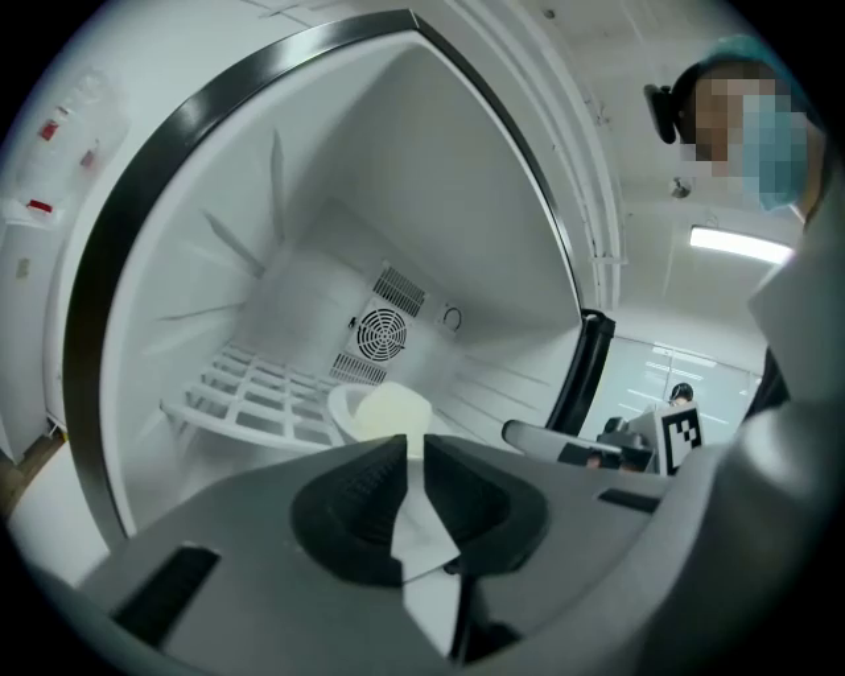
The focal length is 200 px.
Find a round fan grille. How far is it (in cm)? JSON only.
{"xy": [383, 329], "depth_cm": 29.1}
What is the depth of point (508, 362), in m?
0.318
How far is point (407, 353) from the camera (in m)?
0.335
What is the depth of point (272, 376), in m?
0.161
